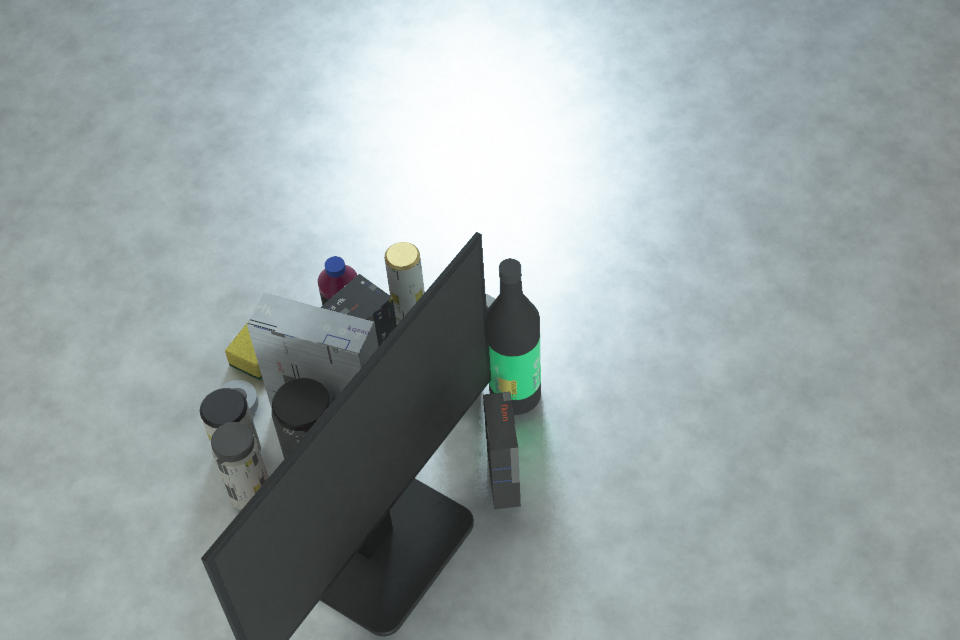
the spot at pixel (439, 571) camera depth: 1.99 m
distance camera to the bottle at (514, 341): 1.99 m
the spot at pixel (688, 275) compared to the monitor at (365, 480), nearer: the monitor at (365, 480)
